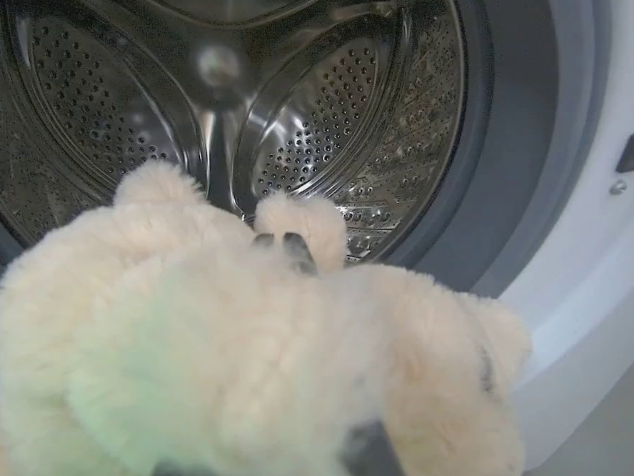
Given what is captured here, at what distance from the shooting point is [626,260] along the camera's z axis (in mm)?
237

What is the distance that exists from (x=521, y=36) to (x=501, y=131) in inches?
2.23

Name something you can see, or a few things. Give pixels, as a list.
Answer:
- plush toy (230, 354)
- steel drum (209, 88)

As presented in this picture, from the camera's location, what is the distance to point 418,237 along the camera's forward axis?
0.960ft

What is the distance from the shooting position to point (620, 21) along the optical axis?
0.14 m

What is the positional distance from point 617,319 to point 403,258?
5.74 inches

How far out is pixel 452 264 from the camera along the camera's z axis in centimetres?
25.8

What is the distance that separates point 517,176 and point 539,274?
6.9 cm

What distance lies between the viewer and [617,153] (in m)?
0.19

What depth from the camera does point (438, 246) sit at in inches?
10.77

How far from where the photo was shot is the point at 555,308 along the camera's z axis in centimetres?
26.1

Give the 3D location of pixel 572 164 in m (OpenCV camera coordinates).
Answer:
(0.124, -0.036, 0.177)

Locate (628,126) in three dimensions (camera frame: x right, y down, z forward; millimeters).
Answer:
(153, -55, 178)

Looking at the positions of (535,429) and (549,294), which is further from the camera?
(535,429)

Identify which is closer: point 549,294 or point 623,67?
point 623,67

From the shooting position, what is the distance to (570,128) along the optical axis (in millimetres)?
169

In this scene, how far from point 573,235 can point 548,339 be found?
0.308 ft

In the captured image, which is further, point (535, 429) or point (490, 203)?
point (535, 429)
